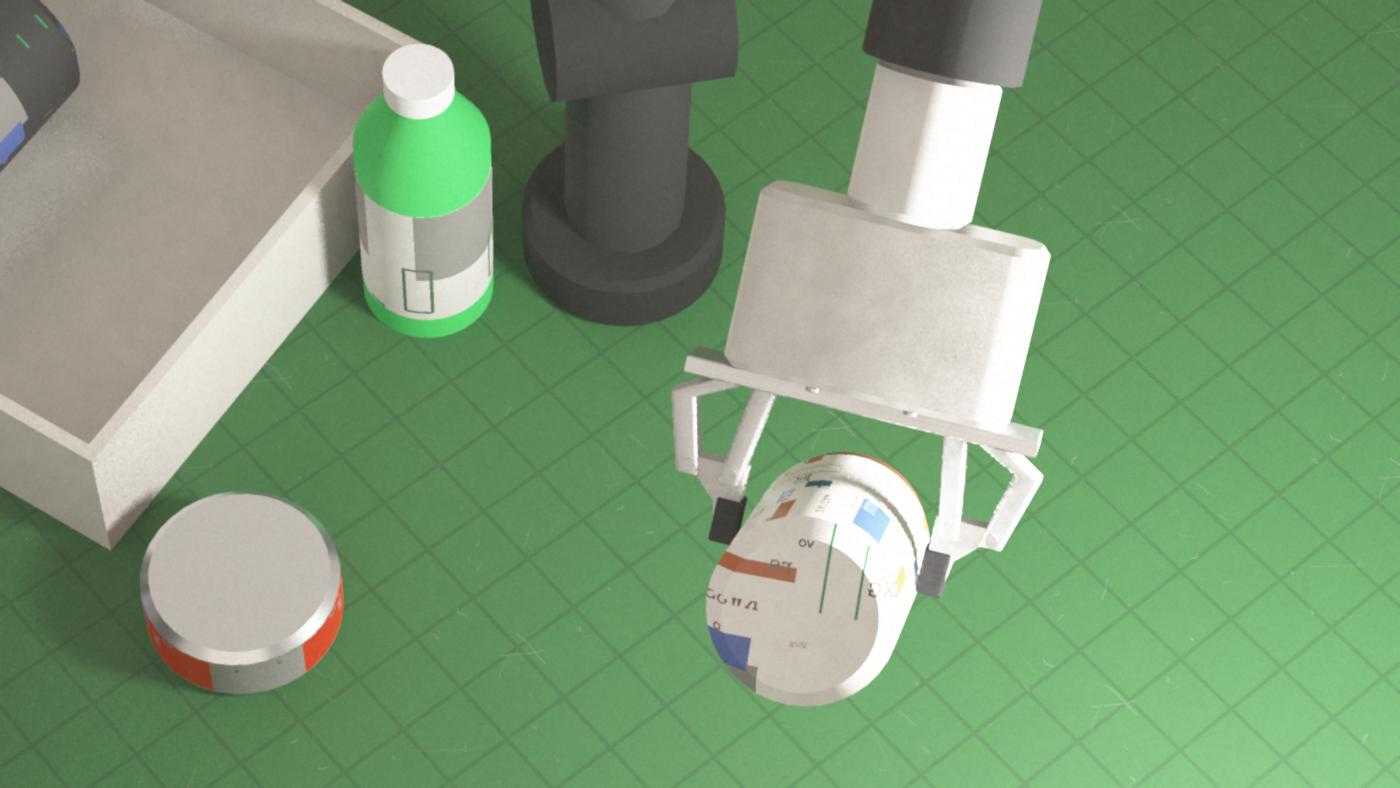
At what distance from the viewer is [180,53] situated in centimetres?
163.5

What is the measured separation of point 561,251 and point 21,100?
0.256 meters

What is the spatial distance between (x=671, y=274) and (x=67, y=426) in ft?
0.915

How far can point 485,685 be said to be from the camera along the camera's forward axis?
146.4 cm

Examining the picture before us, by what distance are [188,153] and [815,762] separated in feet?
1.395

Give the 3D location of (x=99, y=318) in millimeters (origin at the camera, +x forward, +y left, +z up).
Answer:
(1552, 274, 34)

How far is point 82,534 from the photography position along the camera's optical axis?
4.906ft

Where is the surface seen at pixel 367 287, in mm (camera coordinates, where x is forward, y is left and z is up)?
(1552, 152, 49)

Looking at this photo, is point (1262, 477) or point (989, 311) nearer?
point (989, 311)

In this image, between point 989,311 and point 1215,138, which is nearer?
point 989,311

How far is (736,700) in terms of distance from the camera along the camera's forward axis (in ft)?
4.805

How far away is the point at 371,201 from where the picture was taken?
1.482 meters

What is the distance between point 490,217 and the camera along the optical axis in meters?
1.520

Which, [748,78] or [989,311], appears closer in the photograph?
[989,311]

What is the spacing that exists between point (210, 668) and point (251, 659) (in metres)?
0.019

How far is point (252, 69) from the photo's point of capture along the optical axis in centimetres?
163.2

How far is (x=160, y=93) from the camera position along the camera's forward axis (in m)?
1.622

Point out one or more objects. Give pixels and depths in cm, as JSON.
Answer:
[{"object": "jar", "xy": [819, 580], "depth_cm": 110.9}]
